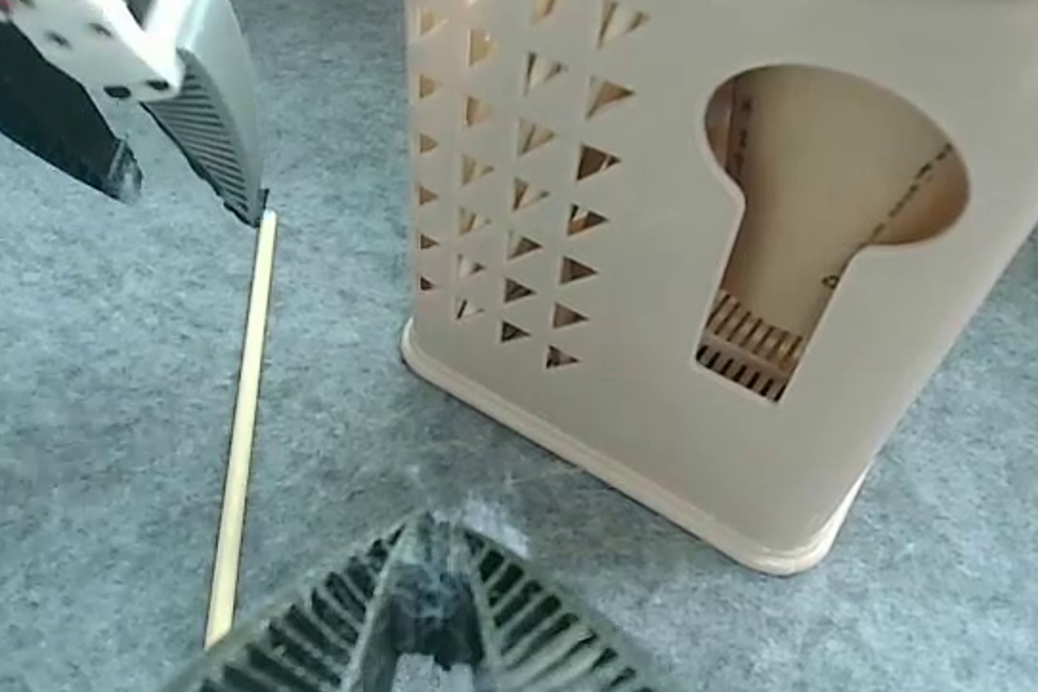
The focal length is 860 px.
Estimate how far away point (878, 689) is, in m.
0.215
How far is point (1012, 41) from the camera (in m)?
0.129
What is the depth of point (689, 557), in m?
0.236
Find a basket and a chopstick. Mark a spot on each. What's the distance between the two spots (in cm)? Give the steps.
Basket: at (624, 278), depth: about 20.4 cm
Chopstick: at (241, 432), depth: about 24.9 cm
Gap in the image plane: about 11.1 cm
Depth gap = 24.9 - 20.4 = 4.5 cm
Distance = sqrt(gap in the image plane^2 + depth gap^2) = sqrt(11.1^2 + 4.5^2) = 12.0 cm
